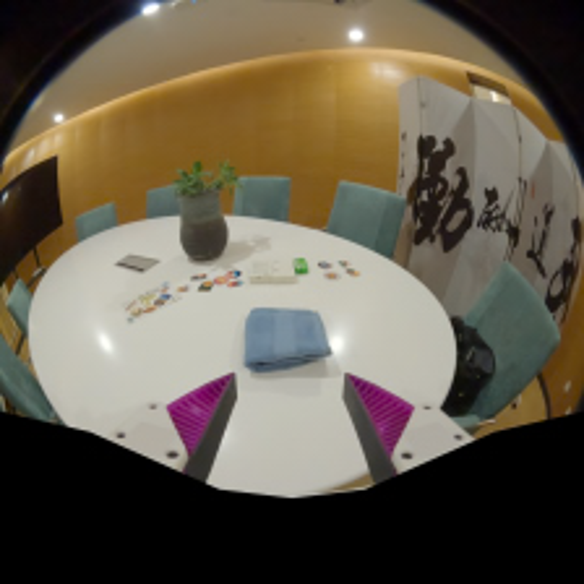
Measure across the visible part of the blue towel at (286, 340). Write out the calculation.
Actual size ~ 17.1 cm
Opposite edges: (246, 340), (327, 340)
Size in pixels = 327 - 246 = 81 px
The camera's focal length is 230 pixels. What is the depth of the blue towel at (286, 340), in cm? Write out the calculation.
Depth = focal length * actual size / size in pixels = 230 * 17.1 / 81 = 48.6 cm
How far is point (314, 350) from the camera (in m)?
0.441
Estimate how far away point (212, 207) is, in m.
0.780
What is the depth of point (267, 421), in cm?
36.8
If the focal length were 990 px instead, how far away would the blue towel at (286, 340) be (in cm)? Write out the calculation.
Depth = focal length * actual size / size in pixels = 990 * 17.1 / 81 = 209.0 cm
